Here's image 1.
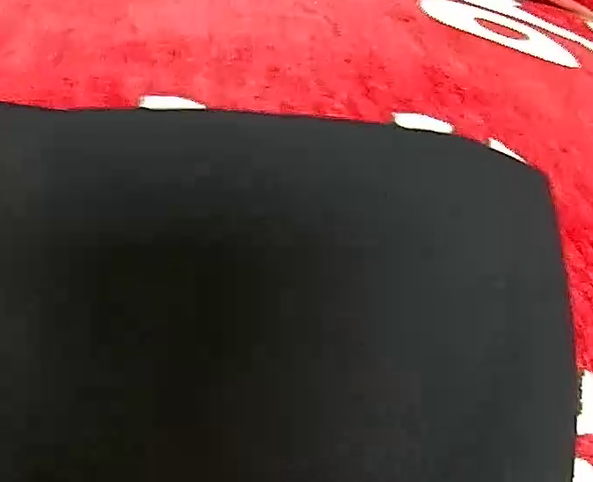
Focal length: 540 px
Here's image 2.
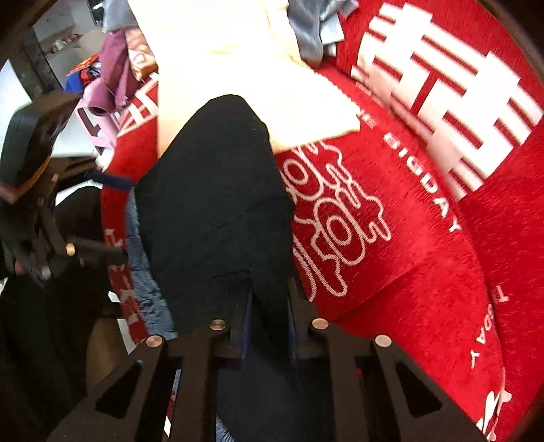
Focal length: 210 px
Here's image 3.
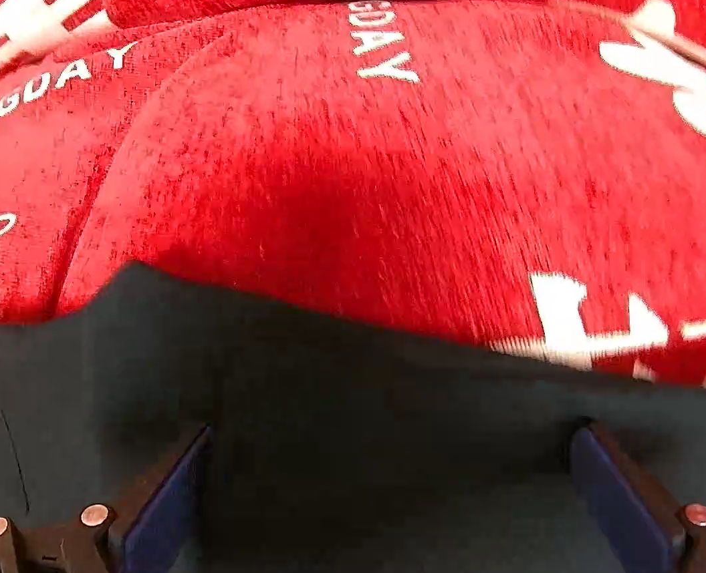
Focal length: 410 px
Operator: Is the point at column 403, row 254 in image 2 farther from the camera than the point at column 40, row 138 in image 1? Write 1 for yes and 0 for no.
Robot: 1
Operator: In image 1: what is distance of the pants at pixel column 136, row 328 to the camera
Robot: 12.4cm
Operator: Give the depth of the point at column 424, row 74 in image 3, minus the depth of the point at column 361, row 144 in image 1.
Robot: 5.5cm
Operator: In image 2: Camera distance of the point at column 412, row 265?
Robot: 23.0cm
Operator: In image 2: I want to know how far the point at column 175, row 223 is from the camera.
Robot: 16.3cm
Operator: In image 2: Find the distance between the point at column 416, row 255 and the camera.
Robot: 23.4cm
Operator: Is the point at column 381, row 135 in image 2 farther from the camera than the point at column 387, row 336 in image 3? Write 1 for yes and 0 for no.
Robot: 1
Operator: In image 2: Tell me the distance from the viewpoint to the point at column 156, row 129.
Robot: 25.4cm
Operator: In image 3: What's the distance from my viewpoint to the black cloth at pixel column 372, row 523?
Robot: 10.2cm
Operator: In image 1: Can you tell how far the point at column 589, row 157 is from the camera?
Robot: 25.7cm
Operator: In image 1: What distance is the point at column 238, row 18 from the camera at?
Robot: 27.3cm
